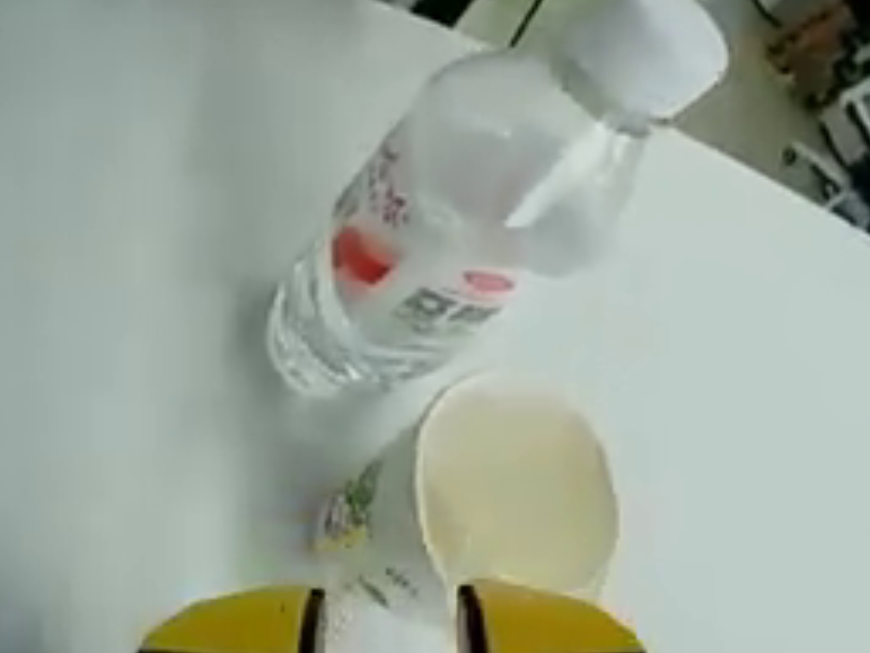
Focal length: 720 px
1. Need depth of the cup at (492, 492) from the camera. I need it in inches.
Somewhere near 6.9 in.
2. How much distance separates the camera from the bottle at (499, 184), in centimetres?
Roughly 15.5 cm.
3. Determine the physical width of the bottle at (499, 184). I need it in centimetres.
roughly 5.4 cm
